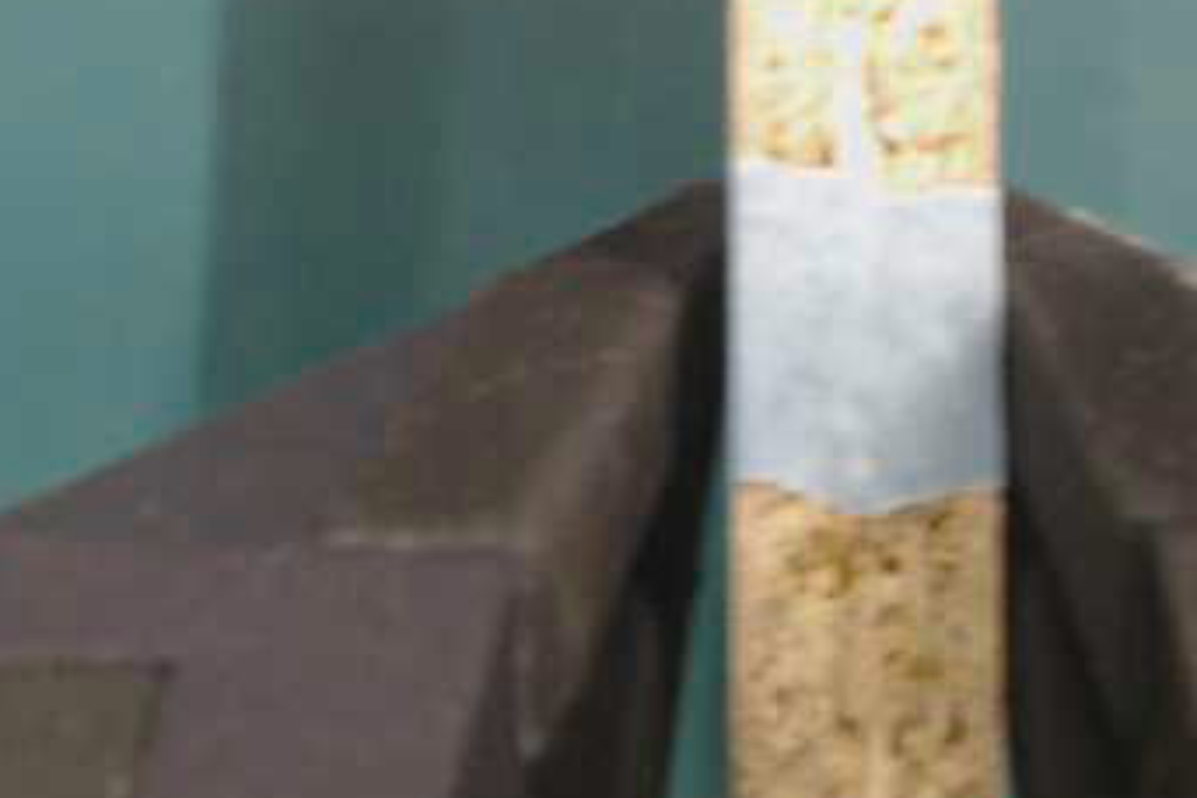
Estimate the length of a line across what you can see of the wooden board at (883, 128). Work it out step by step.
True size ≈ 1.8 cm
Endpoints: (728, 131), (994, 127)
Apparent size = sqrt((994 - 728)^2 + (131 - 127)^2) = 266 px
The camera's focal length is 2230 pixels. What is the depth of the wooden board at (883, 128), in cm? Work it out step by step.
Distance from the camera = focal length * true size / apparent size = 2230 * 1.8 / 266 = 15.1 cm
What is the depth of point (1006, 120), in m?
0.187
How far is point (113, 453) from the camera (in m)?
0.182
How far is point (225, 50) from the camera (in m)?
0.186
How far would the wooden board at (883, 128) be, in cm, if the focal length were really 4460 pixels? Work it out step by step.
Distance from the camera = focal length * true size / apparent size = 4460 * 1.8 / 266 = 30.2 cm
